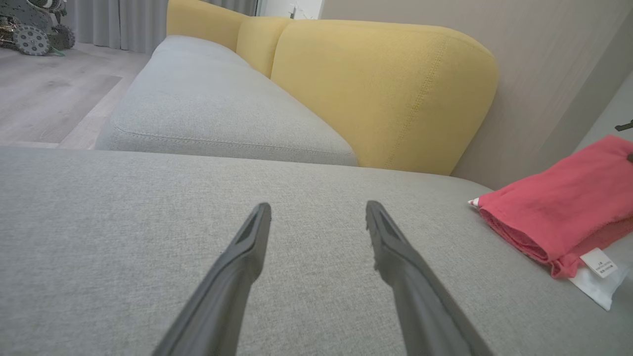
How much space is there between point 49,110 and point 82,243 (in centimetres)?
143.2

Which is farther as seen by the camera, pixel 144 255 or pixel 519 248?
pixel 519 248

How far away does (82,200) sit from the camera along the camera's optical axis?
18.4 cm

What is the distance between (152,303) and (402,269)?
5.47 inches

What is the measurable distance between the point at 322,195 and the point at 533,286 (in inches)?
9.82

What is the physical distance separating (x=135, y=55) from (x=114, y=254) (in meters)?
3.348

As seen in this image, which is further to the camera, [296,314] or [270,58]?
[270,58]

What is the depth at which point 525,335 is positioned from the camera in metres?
0.189

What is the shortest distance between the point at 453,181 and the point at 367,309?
0.482 m

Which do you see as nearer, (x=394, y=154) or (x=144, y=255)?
(x=144, y=255)

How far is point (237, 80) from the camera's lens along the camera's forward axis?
851 mm

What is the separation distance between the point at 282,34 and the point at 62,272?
1.466m

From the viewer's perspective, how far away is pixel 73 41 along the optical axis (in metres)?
2.071

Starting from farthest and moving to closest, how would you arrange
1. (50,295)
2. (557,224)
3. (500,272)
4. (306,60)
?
1. (306,60)
2. (557,224)
3. (500,272)
4. (50,295)

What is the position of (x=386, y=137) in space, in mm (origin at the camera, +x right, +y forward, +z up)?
(188, 640, 136)

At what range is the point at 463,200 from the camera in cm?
42.2

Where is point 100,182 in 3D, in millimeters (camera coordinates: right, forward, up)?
(-192, 209, 6)

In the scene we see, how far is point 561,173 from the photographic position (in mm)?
332

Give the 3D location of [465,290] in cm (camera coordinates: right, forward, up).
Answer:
(13.3, 21.1, -9.1)

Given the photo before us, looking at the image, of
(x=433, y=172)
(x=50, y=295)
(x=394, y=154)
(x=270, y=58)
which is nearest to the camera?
(x=50, y=295)

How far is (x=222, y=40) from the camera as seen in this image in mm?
2270

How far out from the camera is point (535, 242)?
11.75 inches

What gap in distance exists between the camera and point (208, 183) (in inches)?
9.90
